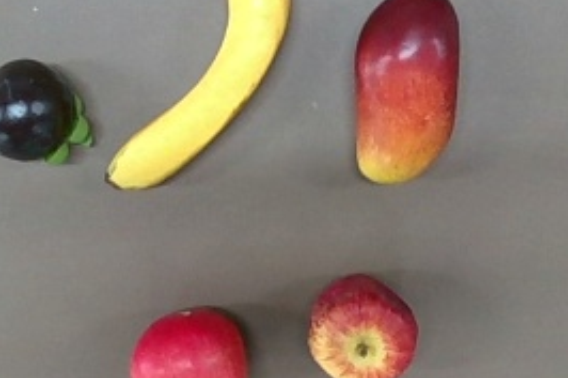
- Which side of the banana is the apple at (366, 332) on, right or left?
- right
- Shifting the apple which way, left or right in the camera view, would widen the horizontal gap between it and the banana?
- right
